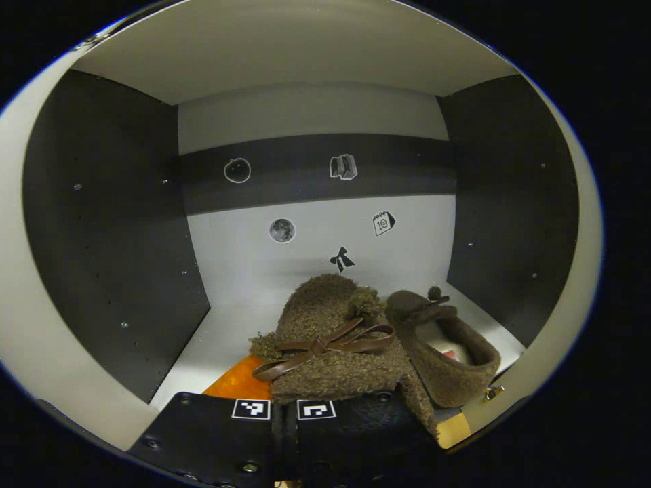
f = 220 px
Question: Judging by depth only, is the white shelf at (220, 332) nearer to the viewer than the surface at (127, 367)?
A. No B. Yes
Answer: A

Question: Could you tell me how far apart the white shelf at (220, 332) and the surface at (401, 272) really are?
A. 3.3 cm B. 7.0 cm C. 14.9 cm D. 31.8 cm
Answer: D

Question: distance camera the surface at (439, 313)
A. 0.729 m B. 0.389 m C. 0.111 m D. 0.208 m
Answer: D

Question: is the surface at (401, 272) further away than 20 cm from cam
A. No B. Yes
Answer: B

